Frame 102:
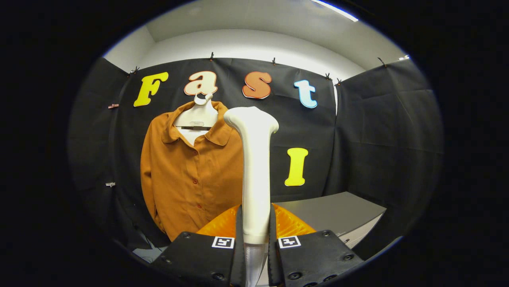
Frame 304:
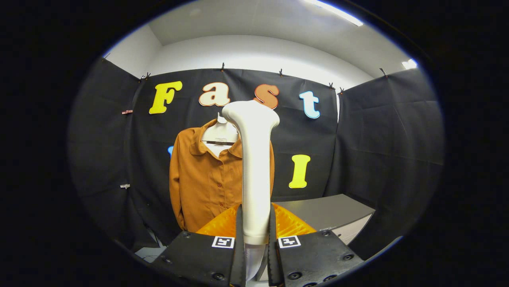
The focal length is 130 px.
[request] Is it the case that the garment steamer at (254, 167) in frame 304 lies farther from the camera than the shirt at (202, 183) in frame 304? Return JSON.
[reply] {"result": false}
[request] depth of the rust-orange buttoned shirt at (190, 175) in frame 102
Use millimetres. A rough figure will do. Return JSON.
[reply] {"result_mm": 344}
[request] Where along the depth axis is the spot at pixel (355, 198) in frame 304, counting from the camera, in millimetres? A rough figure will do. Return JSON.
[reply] {"result_mm": 737}
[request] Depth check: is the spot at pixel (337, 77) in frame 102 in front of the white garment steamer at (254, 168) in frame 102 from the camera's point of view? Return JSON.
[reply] {"result": false}
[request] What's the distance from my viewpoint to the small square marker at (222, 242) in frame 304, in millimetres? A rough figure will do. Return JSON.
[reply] {"result_mm": 59}
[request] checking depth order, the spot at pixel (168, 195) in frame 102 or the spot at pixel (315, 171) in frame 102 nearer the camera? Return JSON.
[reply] {"result": "spot at pixel (168, 195) in frame 102"}
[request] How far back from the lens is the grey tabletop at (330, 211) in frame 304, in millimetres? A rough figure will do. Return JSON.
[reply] {"result_mm": 479}
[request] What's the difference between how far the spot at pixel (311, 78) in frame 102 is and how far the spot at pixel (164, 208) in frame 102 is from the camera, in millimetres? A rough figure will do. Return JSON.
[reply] {"result_mm": 582}
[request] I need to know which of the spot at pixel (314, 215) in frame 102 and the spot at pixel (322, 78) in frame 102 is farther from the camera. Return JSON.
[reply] {"result": "spot at pixel (322, 78) in frame 102"}
